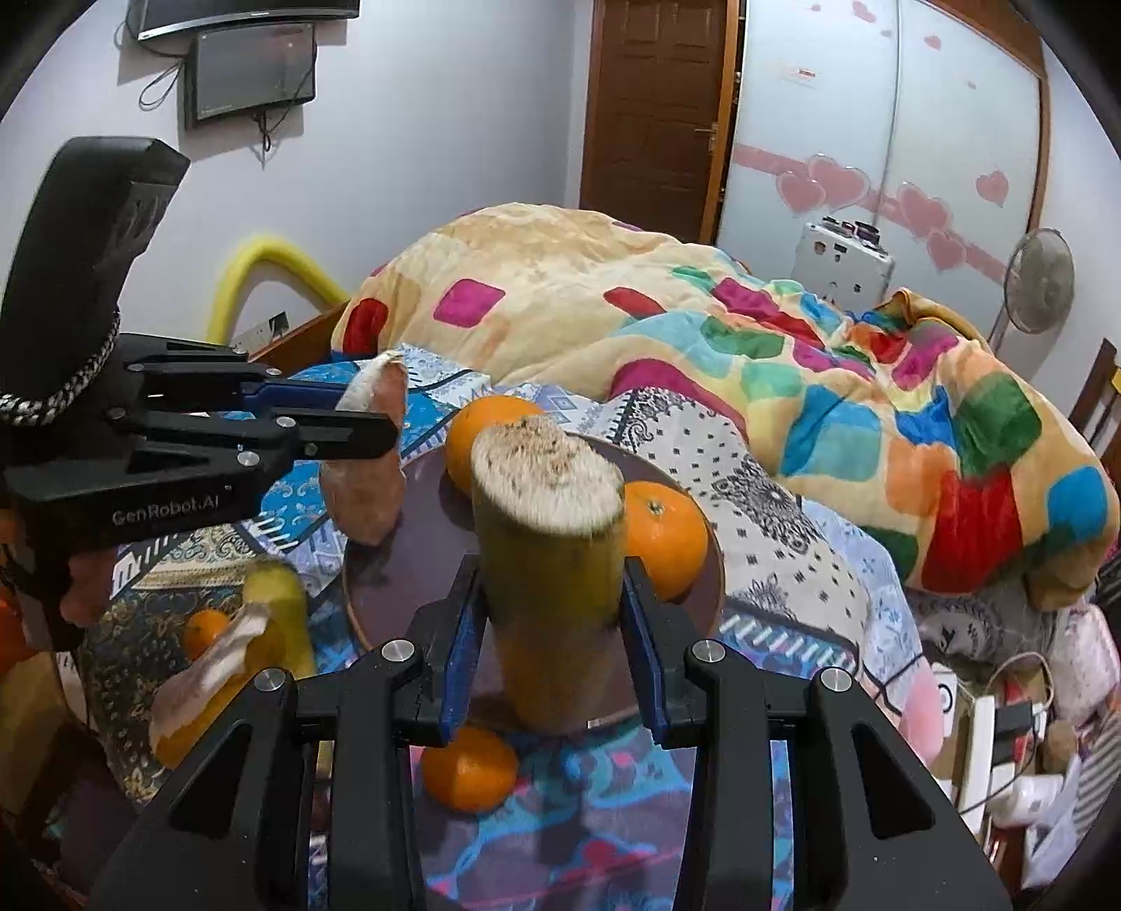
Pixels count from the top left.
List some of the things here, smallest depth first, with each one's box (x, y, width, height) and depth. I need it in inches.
orange fruit: [420, 726, 98, 88]; 4.8 in
orange fruit: [182, 609, 49, 53]; 5.9 in
orange fruit: [624, 481, 84, 120]; 7.4 in
brown round plate: [343, 437, 381, 293]; 8.6 in
orange fruit: [444, 395, 100, 100]; 9.3 in
yellow foam tube: [206, 235, 144, 110]; 39.3 in
white suitcase: [792, 217, 103, 100]; 44.8 in

